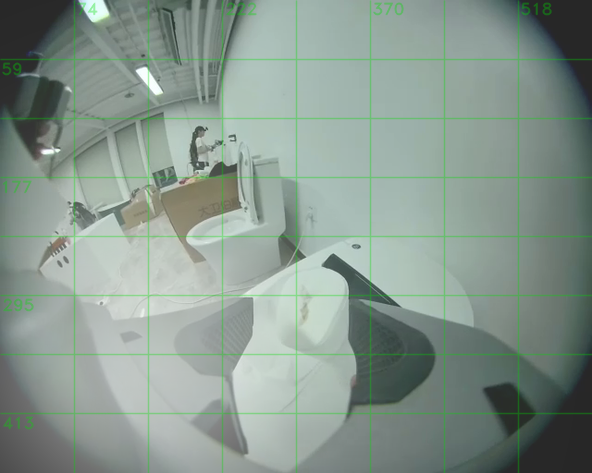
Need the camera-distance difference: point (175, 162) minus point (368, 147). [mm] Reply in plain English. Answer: Point (175, 162) is farther by 2645 millimeters.
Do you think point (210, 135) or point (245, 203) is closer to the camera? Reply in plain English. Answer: It looks like point (245, 203) is nearer.
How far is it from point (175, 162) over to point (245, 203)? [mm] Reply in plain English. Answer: Estimated: 4185 millimeters.
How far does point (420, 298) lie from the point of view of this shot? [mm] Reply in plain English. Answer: I'd estimate 194 millimeters.
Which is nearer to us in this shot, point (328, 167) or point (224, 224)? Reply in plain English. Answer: Point (328, 167) is closer.
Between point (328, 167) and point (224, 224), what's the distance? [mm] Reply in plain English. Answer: About 791 millimeters.
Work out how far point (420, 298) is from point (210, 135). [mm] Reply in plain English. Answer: Estimated: 4784 millimeters.
